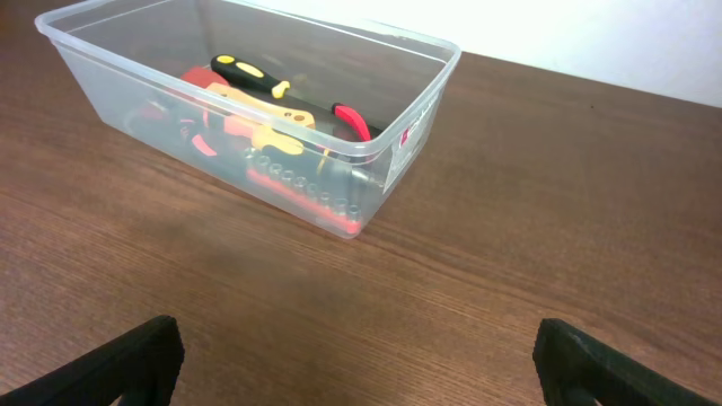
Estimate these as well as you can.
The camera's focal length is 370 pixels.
In which lateral direction, left or right, does the container at (x=445, y=51) sit relative to the gripper?
(a) right
(b) left
(a)
I'd like the distance from the camera to the container at (x=445, y=51).
(a) 56.8 cm
(b) 100.6 cm
(c) 178.2 cm
(d) 32.0 cm
(d)
